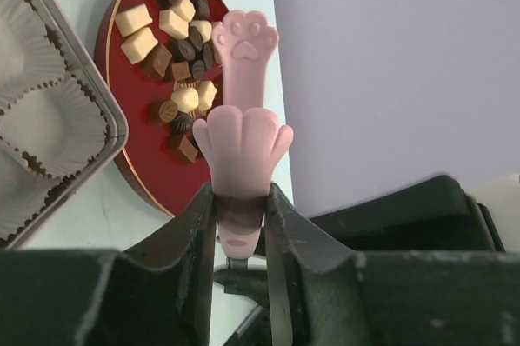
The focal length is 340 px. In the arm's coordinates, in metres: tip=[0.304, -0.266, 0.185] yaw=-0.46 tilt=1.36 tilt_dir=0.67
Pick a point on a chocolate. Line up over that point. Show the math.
Chocolate: at (156, 63)
Spot straight below the gripper: (54, 199)
Offset right in the picture ≈ 0.110 m
Offset up in the picture ≈ 0.143 m
Picture right, in the arm's axes = (cos(yaw), sin(yaw)) = (cos(-0.46), sin(-0.46)) = (0.896, -0.444)
Picture up, in the arm's axes = (-sin(yaw), cos(yaw)) = (0.444, 0.896)
Move = offset right * picture right + offset up * picture up = 0.110 * (0.896, -0.444) + 0.143 * (0.444, 0.896) = (0.162, 0.079) m
Goal = tip + move = (0.304, -0.266) + (0.162, 0.079) = (0.466, -0.187) m
Distance to move = sqrt(0.162^2 + 0.079^2) = 0.180 m
Already lined up (within 0.02 m)? 0.180 >= 0.02, so no
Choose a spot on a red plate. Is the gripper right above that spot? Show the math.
Red plate: at (167, 183)
Spot straight below the gripper: (54, 199)
Offset right in the picture ≈ 0.158 m
Offset up in the picture ≈ 0.027 m
Picture right, in the arm's axes = (cos(yaw), sin(yaw)) = (cos(-0.46), sin(-0.46)) = (0.896, -0.444)
Picture up, in the arm's axes = (-sin(yaw), cos(yaw)) = (0.444, 0.896)
Move = offset right * picture right + offset up * picture up = 0.158 * (0.896, -0.444) + 0.027 * (0.444, 0.896) = (0.154, -0.046) m
Goal = tip + move = (0.304, -0.266) + (0.154, -0.046) = (0.458, -0.312) m
Distance to move = sqrt(0.154^2 + (-0.046)^2) = 0.161 m
Lined up (within 0.02 m)? 0.161 >= 0.02, so no
